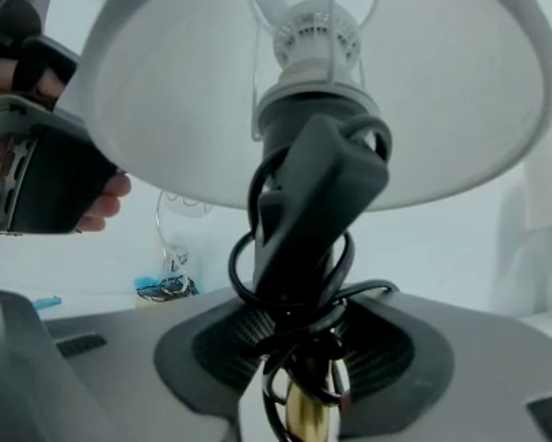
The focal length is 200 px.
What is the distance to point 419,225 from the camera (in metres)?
0.412

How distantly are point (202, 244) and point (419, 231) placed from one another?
69.4 cm

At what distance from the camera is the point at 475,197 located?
0.343m

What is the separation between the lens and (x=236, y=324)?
7.7cm

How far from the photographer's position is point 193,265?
28.47 inches

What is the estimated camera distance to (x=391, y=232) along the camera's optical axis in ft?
1.464

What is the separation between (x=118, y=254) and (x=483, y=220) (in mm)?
941

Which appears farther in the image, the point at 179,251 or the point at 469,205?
the point at 179,251

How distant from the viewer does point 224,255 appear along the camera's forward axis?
0.693 meters

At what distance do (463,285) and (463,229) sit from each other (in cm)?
12.8

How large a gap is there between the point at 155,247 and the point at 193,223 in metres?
0.158

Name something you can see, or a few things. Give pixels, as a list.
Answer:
- brass stem (300,441)

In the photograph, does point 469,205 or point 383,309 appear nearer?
point 383,309

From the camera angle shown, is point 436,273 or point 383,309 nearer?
point 383,309

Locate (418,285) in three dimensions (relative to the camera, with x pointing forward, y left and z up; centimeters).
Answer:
(40.4, -31.8, -16.0)

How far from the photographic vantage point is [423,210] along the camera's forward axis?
40.9 cm

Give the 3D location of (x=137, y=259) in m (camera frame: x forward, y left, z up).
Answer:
(0.581, 0.419, -0.128)

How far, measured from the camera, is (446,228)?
37.8 centimetres
